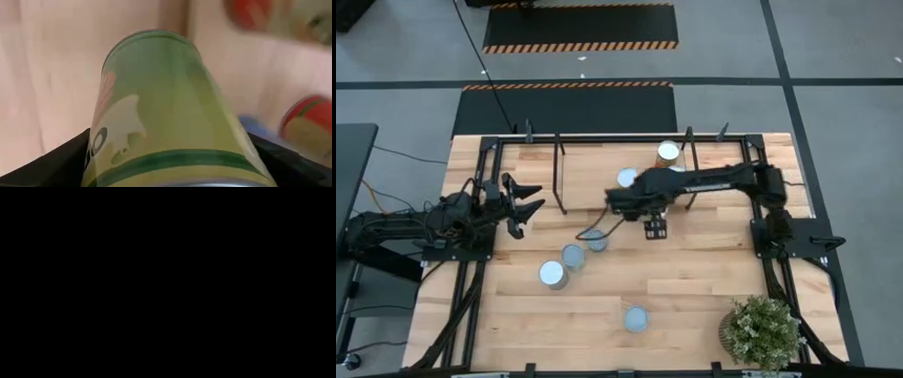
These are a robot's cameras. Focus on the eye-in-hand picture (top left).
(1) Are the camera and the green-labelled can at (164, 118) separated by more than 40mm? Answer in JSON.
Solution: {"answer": true}
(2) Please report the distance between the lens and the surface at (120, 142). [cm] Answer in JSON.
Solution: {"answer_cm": 6.8}
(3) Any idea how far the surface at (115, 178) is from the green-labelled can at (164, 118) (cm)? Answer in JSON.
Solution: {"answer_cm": 2.4}
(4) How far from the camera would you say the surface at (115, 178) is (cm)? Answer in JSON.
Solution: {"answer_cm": 5.9}
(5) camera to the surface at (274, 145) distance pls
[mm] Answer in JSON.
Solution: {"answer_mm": 89}
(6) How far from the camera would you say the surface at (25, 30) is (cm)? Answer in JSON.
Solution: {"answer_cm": 16.7}
